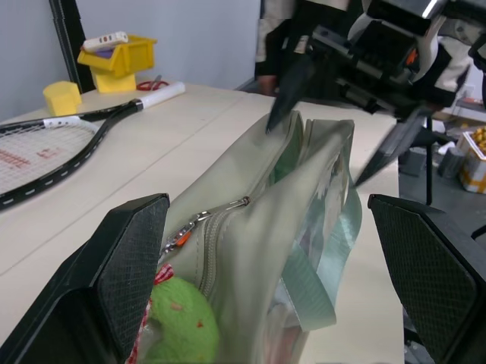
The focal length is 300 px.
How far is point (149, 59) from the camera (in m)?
0.820
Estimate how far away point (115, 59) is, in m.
0.719
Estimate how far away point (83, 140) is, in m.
0.533
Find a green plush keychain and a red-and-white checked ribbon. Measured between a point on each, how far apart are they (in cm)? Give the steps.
Green plush keychain: pixel (181, 309), depth ≈ 12.4 cm
Red-and-white checked ribbon: pixel (165, 273), depth ≈ 13.2 cm
Offset in the image plane ≈ 1.5 cm
Depth offset = 13.2 − 12.4 = 0.8 cm
Total distance = √(offset in the image plane² + depth offset²) = √(1.5² + 0.8²) = 1.7 cm
